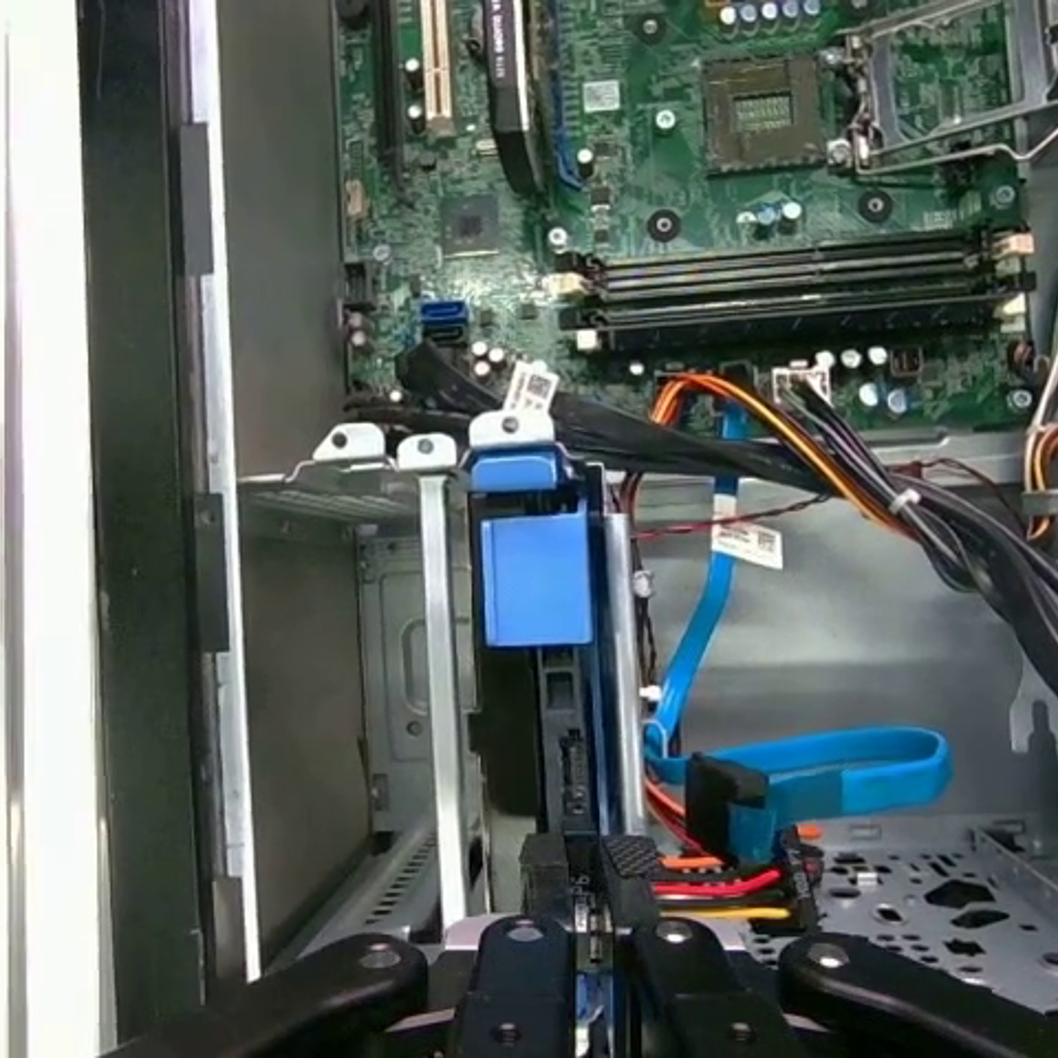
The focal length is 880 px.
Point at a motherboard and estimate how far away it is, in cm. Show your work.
Location: (624, 192)
Edge pixels: (344, 214), (1026, 214)
Size in the image = 1026 - 344 = 682 px
Real size ≈ 24.8 cm
Distance from the camera = focal length × real size / size in the image = 880 × 24.8 / 682 = 32.0 cm
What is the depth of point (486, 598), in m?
0.18
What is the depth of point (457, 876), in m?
0.18
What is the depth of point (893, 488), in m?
0.25
